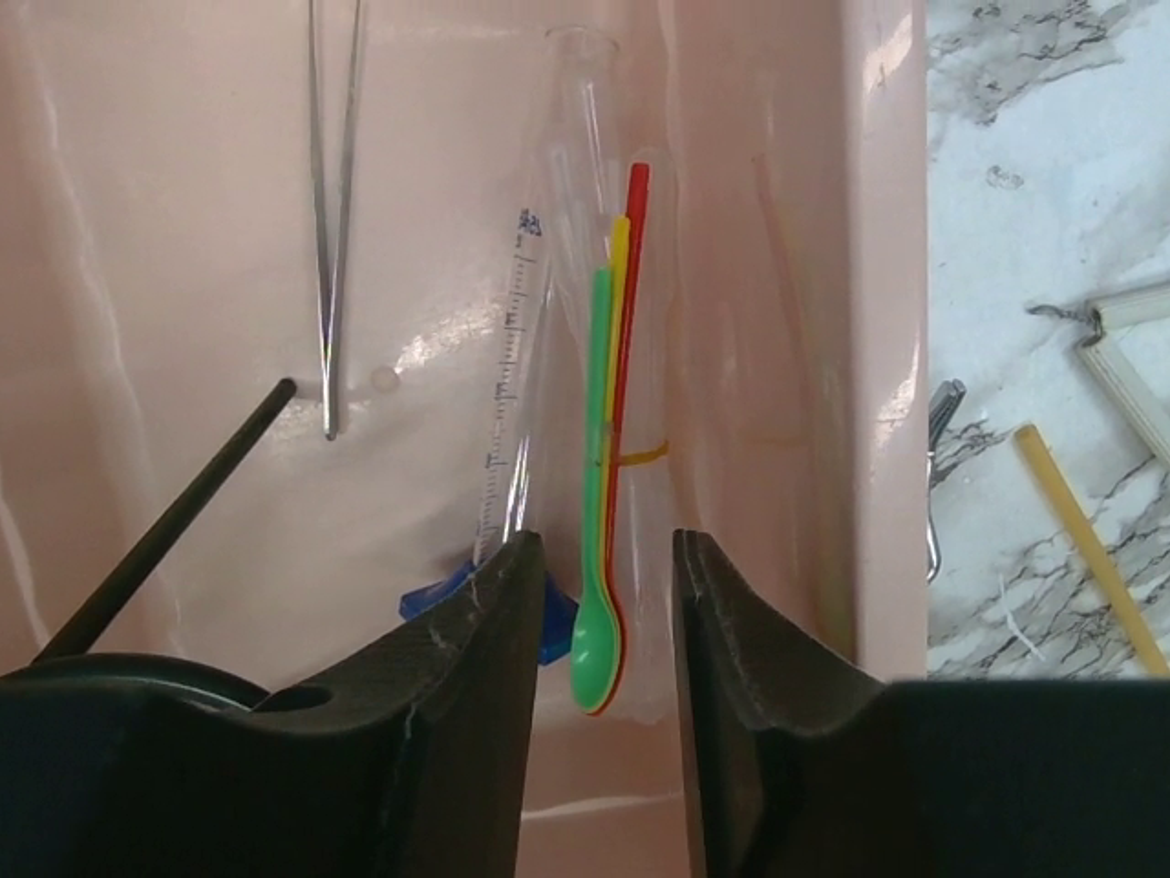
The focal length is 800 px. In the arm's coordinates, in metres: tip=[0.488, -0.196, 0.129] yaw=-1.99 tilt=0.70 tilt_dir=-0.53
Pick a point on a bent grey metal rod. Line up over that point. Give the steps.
Bent grey metal rod: pixel (328, 266)
Spot straight below the gripper: (599, 482)
Gap right in the image: about -0.077 m
Gap up in the image: about 0.057 m
Image right, in the arm's axes = (cos(yaw), sin(yaw)) = (cos(-1.99), sin(-1.99)) = (-0.407, -0.913)
Image up, in the arm's axes = (-sin(yaw), cos(yaw)) = (0.913, -0.407)
Move = gap right * image right + gap up * image up = -0.077 * (-0.407, -0.913) + 0.057 * (0.913, -0.407) = (0.083, 0.047) m
New position = tip + move = (0.488, -0.196) + (0.083, 0.047) = (0.571, -0.149) m
Distance to move = sqrt(0.083^2 + 0.047^2) = 0.095 m
Lined up to begin with (within 0.02 m)? 0.095 >= 0.02, so no
